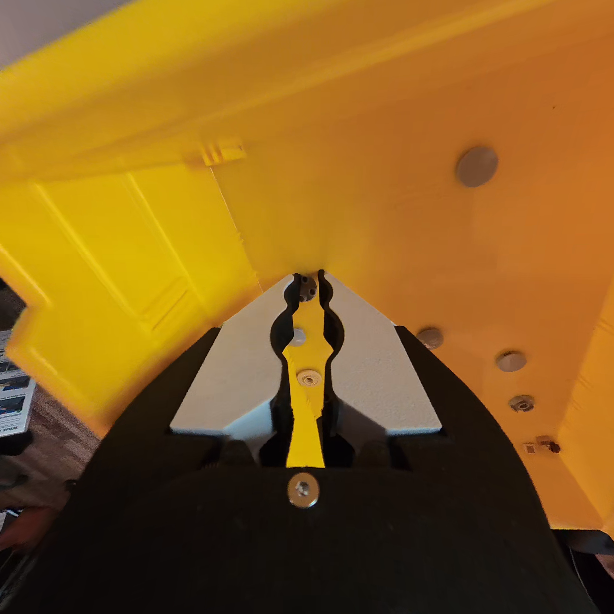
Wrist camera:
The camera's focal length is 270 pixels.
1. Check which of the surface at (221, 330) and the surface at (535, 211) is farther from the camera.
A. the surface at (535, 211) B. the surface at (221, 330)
A.
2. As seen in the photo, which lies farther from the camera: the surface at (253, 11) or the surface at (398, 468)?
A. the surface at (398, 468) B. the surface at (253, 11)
A.
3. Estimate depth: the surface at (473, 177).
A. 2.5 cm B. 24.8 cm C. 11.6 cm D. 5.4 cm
C.
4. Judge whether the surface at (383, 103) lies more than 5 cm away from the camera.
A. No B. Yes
B.
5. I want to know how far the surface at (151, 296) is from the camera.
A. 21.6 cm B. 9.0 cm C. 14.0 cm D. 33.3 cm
B.
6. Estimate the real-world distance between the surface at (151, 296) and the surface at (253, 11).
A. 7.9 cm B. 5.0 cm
A.
